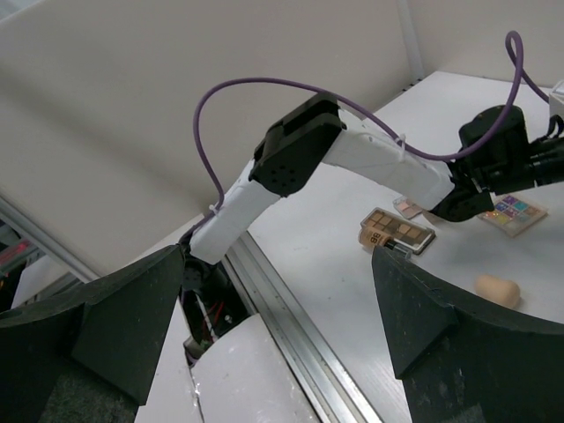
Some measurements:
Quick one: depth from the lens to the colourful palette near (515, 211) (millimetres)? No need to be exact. 545mm.
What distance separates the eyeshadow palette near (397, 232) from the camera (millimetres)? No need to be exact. 609mm.
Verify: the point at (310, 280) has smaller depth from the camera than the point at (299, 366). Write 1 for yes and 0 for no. 0
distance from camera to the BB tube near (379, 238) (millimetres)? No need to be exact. 580mm.
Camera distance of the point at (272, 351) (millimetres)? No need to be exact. 536mm.
